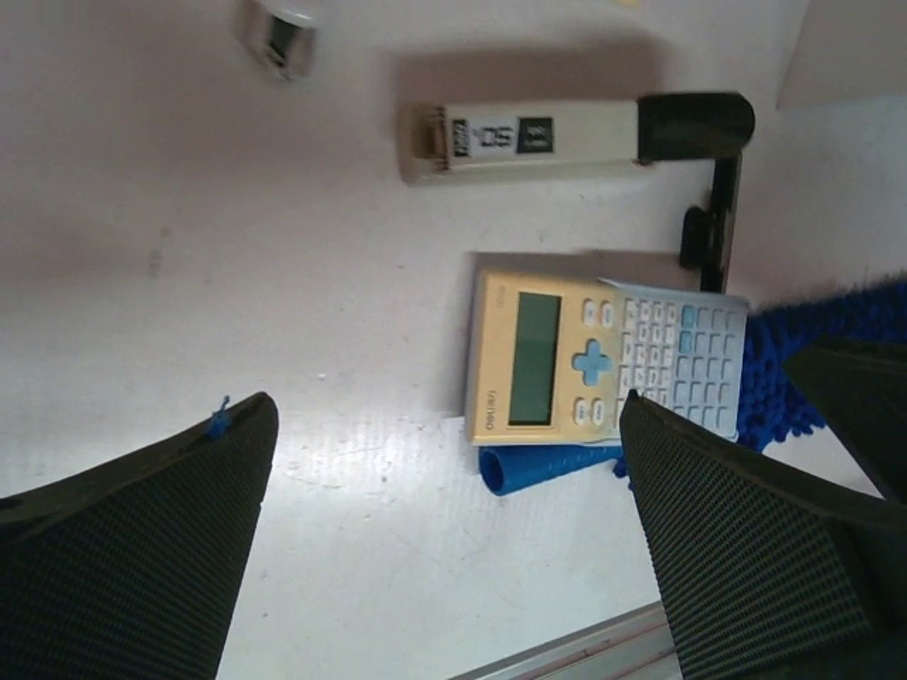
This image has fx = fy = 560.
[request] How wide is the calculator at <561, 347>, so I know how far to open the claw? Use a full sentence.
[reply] The breadth of the calculator at <561, 347> is about 7.9 cm.
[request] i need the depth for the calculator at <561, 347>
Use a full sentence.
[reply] Seen from the camera, the calculator at <561, 347> lies at a depth of 25.7 cm.
